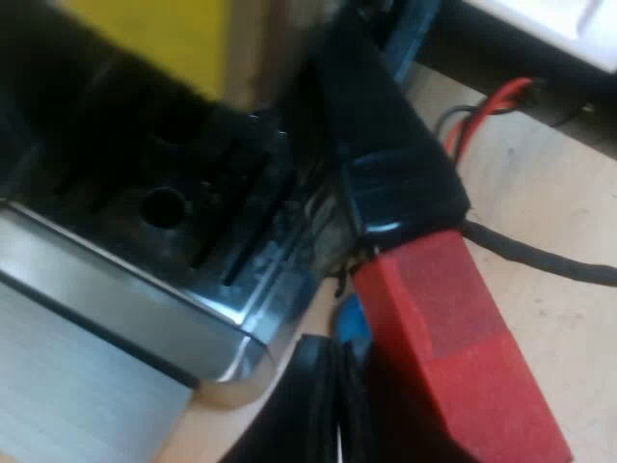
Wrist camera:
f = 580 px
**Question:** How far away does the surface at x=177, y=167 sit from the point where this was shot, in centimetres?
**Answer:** 26.1

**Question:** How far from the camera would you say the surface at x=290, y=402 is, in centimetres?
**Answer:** 8.9

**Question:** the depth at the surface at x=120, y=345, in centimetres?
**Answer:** 23.8

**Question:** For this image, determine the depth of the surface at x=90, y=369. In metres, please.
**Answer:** 0.230

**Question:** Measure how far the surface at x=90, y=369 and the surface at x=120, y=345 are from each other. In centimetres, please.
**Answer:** 1.4

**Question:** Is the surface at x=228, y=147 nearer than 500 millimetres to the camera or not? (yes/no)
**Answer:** Yes.

